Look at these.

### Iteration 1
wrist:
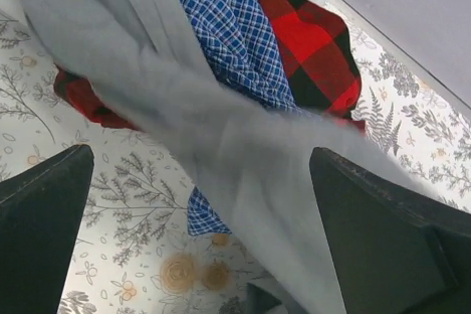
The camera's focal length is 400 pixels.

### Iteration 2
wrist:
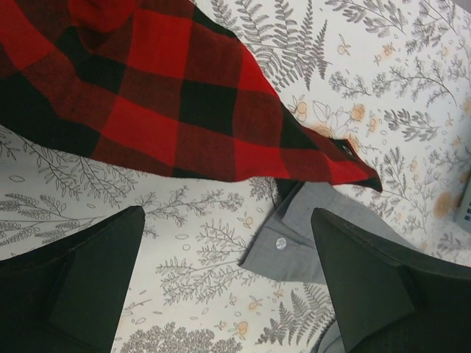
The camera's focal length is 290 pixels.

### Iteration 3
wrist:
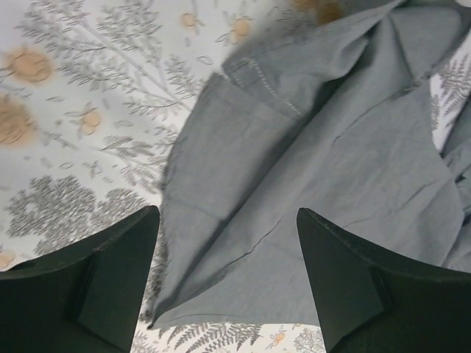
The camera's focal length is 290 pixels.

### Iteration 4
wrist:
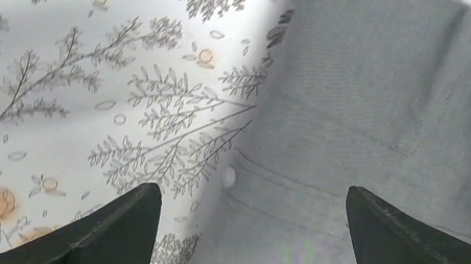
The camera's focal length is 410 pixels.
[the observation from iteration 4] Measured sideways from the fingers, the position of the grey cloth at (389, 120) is nine centimetres to the right.
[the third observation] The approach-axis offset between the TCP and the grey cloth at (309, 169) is nine centimetres.
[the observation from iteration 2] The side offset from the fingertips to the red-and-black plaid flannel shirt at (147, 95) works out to five centimetres to the left.
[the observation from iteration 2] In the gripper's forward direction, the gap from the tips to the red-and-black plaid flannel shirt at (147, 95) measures seven centimetres.
